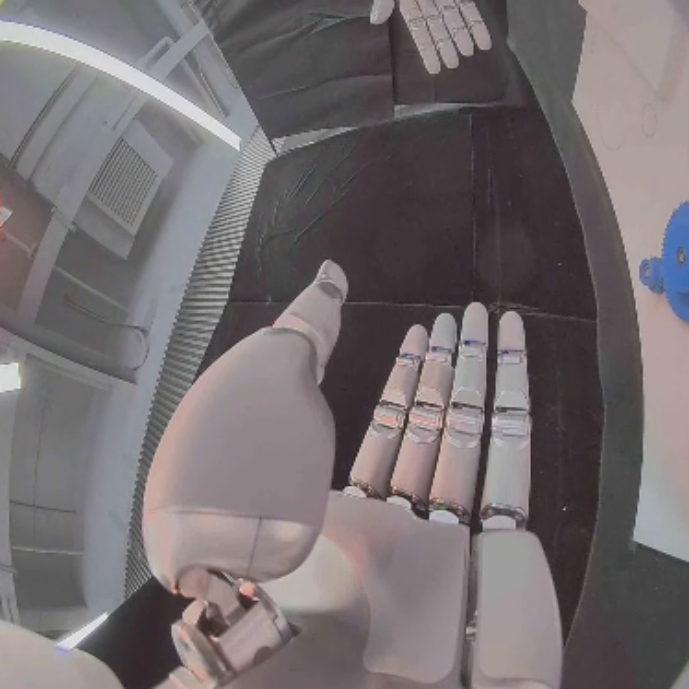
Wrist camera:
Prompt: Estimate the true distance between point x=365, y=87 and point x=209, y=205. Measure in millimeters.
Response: 1215mm

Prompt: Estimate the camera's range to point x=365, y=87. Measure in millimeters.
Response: 911mm

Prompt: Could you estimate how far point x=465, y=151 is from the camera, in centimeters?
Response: 80.2cm

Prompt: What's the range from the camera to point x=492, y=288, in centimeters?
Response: 63.9cm

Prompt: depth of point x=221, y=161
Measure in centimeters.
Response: 167.3cm

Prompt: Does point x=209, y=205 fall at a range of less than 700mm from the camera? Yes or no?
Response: no

